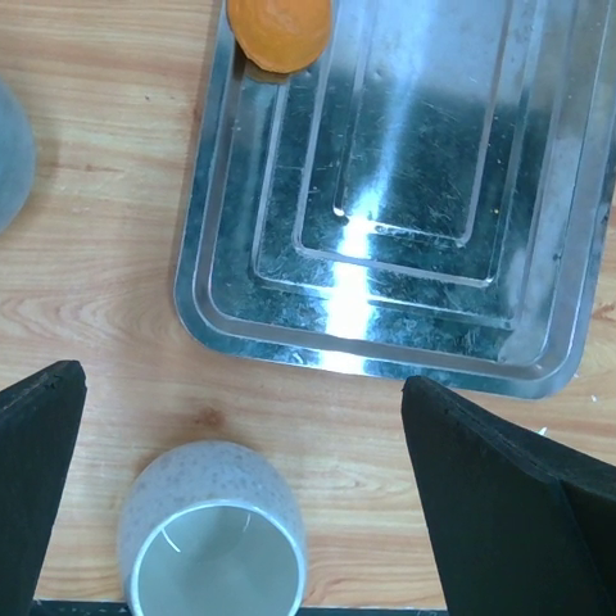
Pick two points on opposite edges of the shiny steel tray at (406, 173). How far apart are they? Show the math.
True size ≈ 25.9 cm
Opposite edges: (199, 138), (609, 205)
Apparent size = √((609 − 199)² + (205 − 138)²) = 415 px
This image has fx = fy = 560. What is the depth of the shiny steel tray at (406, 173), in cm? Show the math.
Depth = focal length × true size / apparent size = 560 × 25.9 / 415 = 34.9 cm
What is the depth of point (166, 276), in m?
0.319
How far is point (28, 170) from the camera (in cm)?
26.7
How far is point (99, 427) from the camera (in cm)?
31.9
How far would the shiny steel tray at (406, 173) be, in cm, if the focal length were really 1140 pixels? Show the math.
Depth = focal length × true size / apparent size = 1140 × 25.9 / 415 = 71.1 cm
